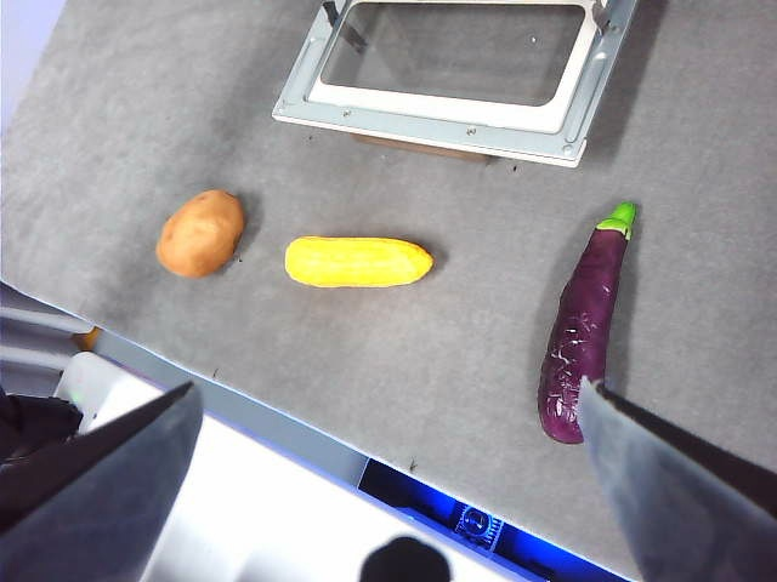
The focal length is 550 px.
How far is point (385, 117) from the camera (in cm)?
45.9
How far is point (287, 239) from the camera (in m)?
0.527
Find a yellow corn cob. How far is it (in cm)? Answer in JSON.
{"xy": [358, 260], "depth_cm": 44.1}
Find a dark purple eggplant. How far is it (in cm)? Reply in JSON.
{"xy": [585, 320], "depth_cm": 35.6}
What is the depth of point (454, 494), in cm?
40.3
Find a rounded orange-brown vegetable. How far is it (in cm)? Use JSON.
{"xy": [200, 232], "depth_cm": 50.9}
